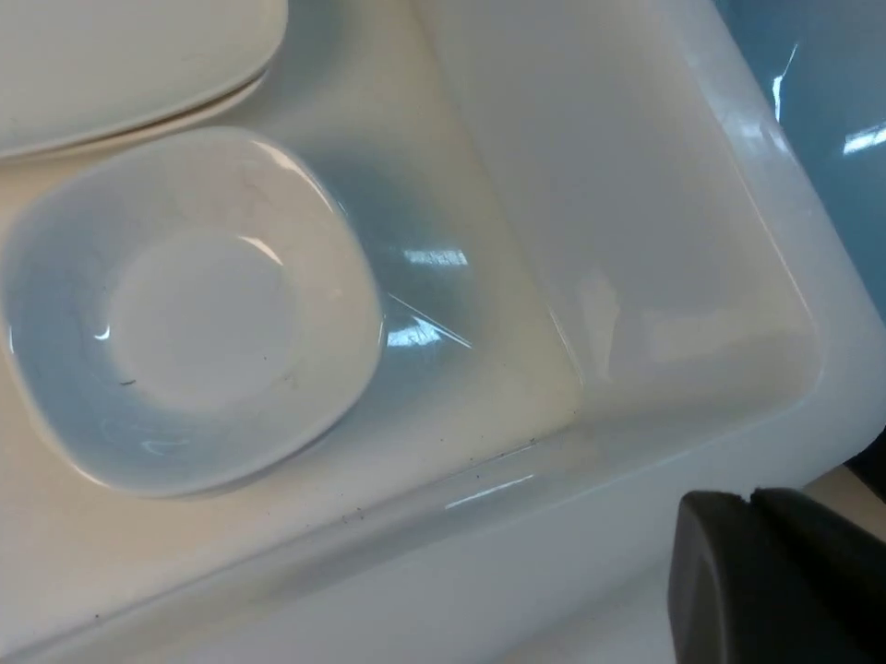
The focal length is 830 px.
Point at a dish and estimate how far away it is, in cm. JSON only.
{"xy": [189, 302], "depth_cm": 31.6}
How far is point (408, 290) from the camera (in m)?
0.354
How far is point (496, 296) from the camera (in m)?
0.357
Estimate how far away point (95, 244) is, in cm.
30.9
